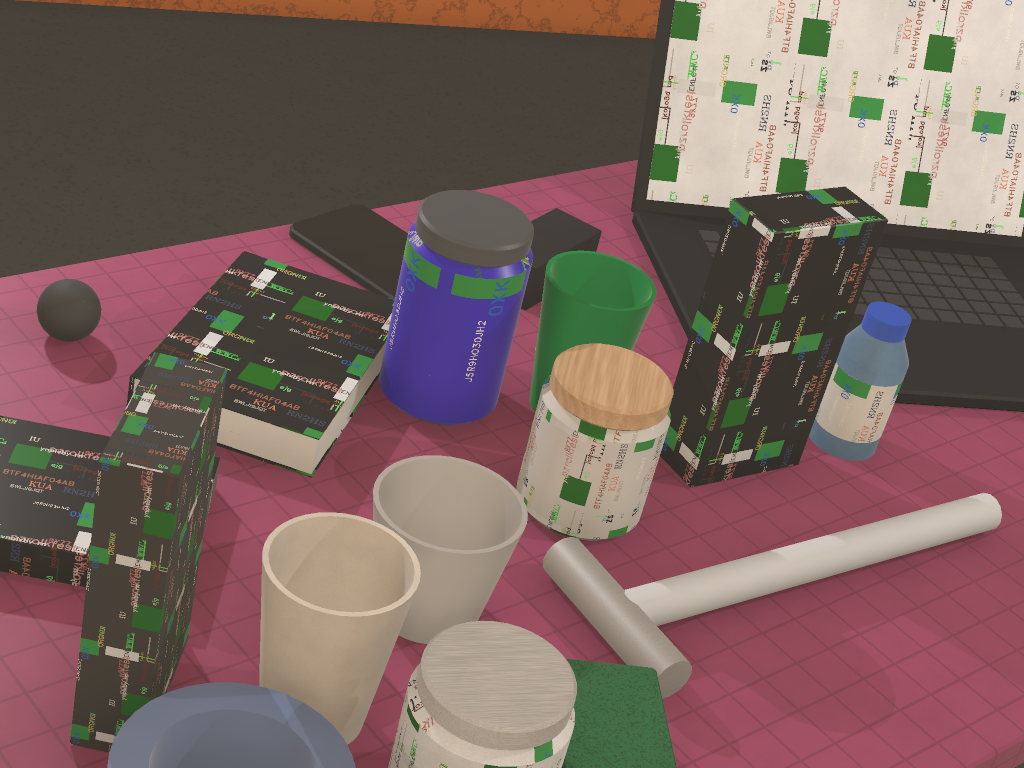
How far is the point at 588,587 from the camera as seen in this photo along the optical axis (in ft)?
3.307

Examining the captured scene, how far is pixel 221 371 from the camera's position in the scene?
84.0cm

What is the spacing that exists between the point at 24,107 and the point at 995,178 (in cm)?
204.4

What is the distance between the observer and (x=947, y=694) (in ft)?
3.385

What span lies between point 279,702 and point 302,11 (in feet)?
9.781

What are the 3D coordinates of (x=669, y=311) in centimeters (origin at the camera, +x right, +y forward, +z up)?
(11.8, 133.6, 5.4)

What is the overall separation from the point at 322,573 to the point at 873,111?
76.0cm

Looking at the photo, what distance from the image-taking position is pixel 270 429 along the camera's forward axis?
3.506ft

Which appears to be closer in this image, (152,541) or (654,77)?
(152,541)

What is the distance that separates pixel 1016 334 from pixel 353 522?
70.2 cm

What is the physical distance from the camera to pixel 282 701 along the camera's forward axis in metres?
0.847

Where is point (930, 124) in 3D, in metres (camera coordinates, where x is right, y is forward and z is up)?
(0.347, 1.483, 0.215)

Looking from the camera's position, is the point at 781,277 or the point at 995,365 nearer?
the point at 781,277

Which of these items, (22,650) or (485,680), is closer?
(485,680)

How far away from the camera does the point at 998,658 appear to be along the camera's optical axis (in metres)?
1.070

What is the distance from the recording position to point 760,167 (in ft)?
4.774

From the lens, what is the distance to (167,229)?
2.855 m

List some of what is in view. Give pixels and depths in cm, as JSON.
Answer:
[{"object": "laptop", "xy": [865, 129], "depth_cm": 147.0}, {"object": "box", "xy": [146, 544], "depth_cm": 79.0}]
